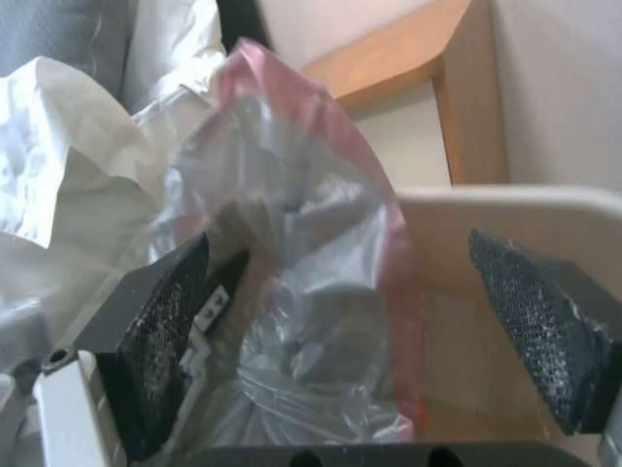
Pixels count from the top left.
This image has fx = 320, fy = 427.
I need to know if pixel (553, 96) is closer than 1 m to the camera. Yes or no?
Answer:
Yes.
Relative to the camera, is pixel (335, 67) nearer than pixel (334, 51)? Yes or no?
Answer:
Yes.
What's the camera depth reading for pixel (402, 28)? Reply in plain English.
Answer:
The depth of pixel (402, 28) is 0.530 m.
